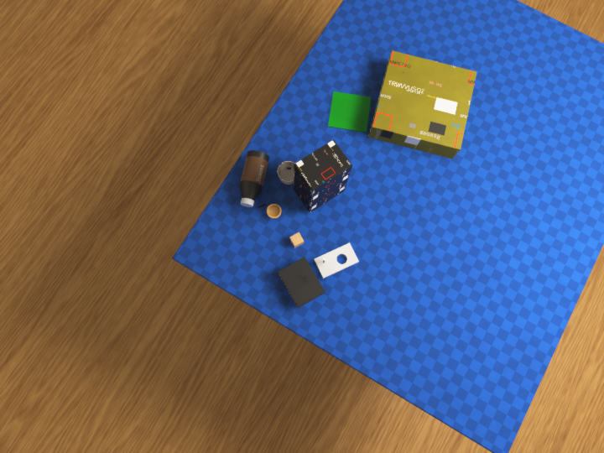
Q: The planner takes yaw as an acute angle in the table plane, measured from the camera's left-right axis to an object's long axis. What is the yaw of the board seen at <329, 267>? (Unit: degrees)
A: 25 deg
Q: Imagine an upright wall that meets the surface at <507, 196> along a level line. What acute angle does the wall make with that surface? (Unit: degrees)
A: 90 deg
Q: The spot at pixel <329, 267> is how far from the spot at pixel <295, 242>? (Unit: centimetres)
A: 9.8 cm
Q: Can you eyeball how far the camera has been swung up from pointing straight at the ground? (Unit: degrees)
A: 14 deg
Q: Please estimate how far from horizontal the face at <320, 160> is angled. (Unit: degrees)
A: 0 deg
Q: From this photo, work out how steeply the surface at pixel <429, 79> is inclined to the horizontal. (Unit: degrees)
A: 0 deg
